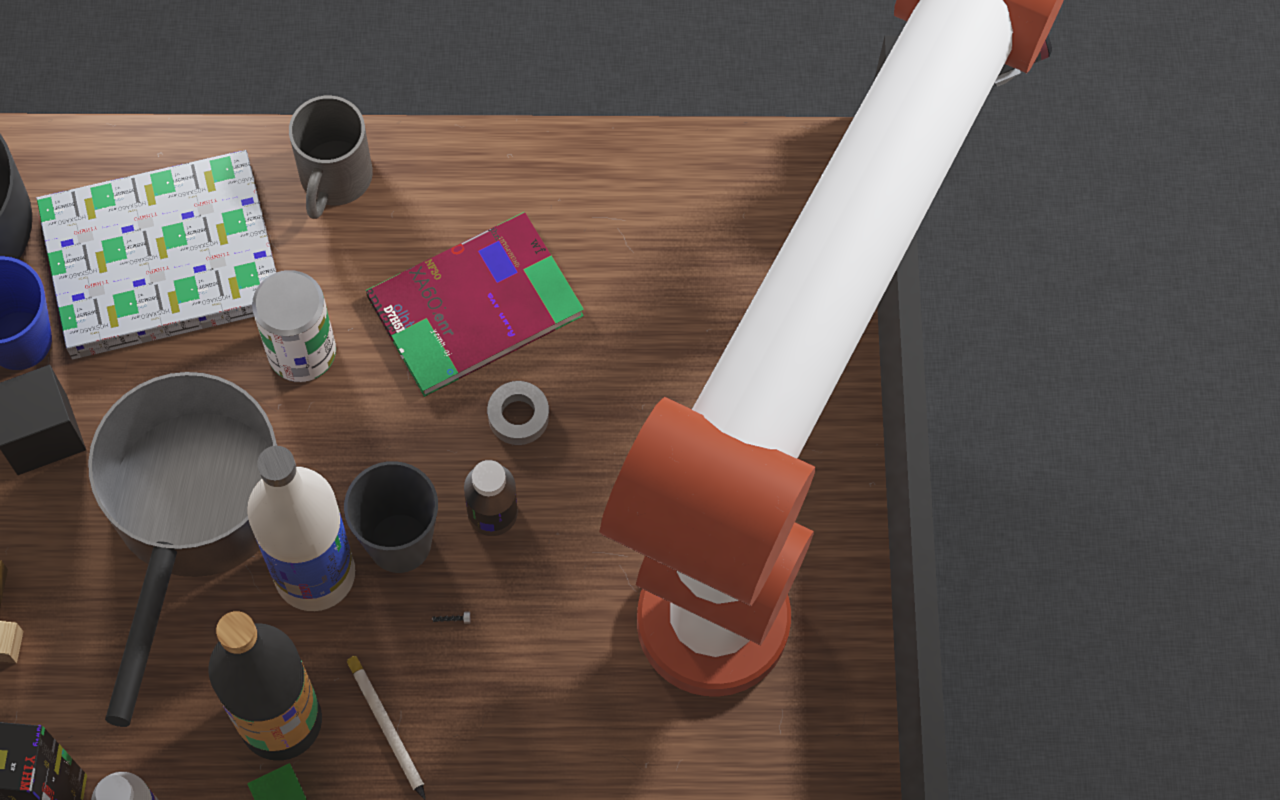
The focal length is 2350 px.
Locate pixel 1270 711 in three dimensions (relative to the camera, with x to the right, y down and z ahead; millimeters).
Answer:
(815, 402, 3040)

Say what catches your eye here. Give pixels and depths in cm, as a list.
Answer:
- pen (386, 726): 213.4 cm

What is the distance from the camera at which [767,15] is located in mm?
3397

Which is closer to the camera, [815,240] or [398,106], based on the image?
[815,240]

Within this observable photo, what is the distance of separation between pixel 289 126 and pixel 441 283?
0.21 m

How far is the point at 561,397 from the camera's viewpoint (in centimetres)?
226.5

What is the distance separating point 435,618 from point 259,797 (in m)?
0.23

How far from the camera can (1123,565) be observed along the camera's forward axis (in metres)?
3.11

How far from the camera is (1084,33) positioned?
339.9cm

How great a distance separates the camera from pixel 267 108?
332.3 centimetres

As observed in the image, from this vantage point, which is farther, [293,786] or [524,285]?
[524,285]

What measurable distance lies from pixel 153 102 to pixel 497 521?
4.531 ft

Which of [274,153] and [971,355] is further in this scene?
[971,355]

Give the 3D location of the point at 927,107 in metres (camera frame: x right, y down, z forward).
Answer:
(0.216, -0.220, 1.772)

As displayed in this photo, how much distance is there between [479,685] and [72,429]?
446 millimetres

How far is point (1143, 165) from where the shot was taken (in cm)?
332.4

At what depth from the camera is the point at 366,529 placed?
2.18m

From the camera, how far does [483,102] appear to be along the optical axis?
10.940 feet
